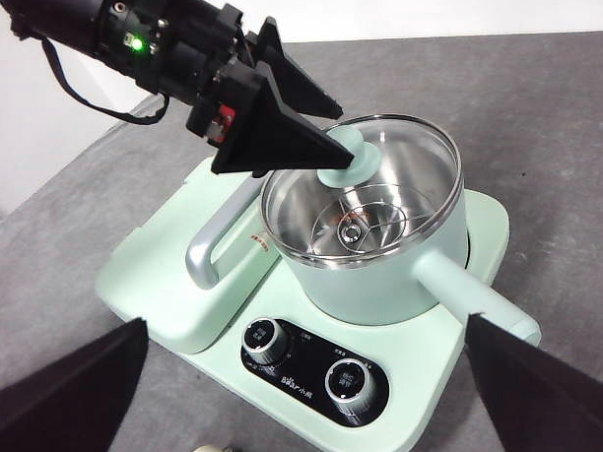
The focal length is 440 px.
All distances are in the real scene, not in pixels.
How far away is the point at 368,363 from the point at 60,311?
445 millimetres

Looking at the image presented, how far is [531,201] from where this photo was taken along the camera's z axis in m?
0.45

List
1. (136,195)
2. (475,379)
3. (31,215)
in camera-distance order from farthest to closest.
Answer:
(31,215)
(136,195)
(475,379)

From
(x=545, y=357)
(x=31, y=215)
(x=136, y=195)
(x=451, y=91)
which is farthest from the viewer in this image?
(x=31, y=215)

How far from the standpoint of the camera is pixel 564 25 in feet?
2.02

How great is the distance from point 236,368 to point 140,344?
265 mm

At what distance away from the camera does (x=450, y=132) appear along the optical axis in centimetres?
56.1

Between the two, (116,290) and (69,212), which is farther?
(69,212)

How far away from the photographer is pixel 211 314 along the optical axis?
1.266ft

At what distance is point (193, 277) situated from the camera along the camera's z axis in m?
0.39

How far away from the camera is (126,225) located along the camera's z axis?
0.67 meters

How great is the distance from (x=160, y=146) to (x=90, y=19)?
588 mm

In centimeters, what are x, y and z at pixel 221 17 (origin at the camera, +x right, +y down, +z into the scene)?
(-4.5, -11.7, 25.0)

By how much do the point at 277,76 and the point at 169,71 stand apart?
9.2 cm

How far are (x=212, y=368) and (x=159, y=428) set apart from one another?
101 millimetres

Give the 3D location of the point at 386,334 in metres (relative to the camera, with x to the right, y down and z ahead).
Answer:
(0.066, 0.084, 0.345)

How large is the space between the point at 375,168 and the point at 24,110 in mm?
1282

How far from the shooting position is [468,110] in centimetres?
57.8

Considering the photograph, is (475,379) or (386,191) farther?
(386,191)

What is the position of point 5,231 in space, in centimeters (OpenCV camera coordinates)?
(-51.5, 1.0, 78.2)

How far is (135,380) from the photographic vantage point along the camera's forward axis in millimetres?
115

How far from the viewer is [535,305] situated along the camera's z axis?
1.237 ft

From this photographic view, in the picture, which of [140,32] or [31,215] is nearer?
[140,32]
